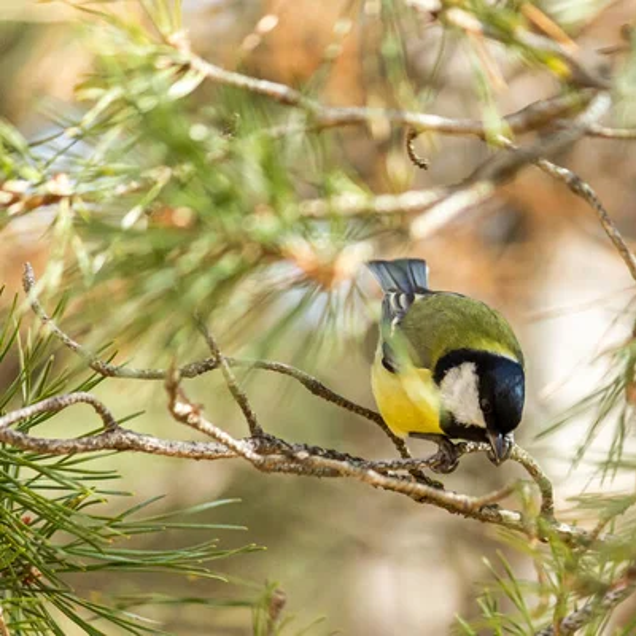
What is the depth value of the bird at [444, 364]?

77.2 cm.

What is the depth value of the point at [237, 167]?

43.9 cm.

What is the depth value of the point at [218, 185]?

43.5 cm.

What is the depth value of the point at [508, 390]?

73.0 cm.

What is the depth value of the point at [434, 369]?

77.5 cm.

